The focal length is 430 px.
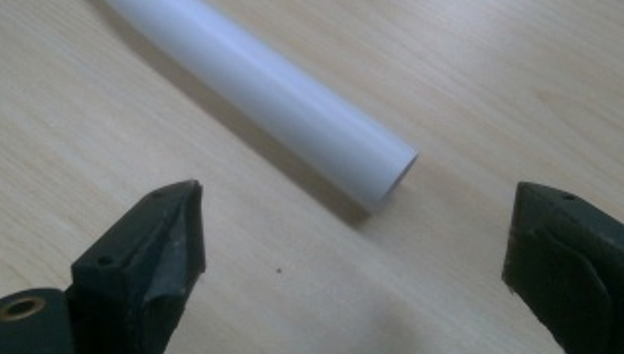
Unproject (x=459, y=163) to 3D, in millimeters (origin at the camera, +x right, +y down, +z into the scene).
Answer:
(60, -6, 175)

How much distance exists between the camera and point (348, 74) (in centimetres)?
18.8

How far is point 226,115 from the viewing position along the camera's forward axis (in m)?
0.169

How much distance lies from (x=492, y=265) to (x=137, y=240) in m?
0.130

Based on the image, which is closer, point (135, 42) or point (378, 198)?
point (378, 198)

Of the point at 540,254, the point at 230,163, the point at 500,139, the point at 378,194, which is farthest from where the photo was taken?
the point at 500,139

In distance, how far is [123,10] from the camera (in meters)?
0.168

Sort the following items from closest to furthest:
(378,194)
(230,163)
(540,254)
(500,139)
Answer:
(540,254) → (378,194) → (230,163) → (500,139)

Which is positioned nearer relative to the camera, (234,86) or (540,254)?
(540,254)

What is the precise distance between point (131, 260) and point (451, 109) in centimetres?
15.6

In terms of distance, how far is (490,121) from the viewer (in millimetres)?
187

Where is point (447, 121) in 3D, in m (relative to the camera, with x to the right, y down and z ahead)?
(0.058, -0.024, 0.184)

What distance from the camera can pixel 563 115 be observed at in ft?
0.640

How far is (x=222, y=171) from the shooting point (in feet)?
0.518

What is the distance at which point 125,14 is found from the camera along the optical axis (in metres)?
0.169

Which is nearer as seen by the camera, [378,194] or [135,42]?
[378,194]

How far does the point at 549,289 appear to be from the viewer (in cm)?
8.2

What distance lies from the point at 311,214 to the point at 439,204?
0.165ft

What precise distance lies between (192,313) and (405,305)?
7.0 centimetres

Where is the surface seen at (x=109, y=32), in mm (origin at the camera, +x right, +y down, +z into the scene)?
(-85, -61, 179)

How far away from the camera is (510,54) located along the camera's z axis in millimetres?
209

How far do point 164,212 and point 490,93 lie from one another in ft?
0.542

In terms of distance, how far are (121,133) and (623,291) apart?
6.10 inches
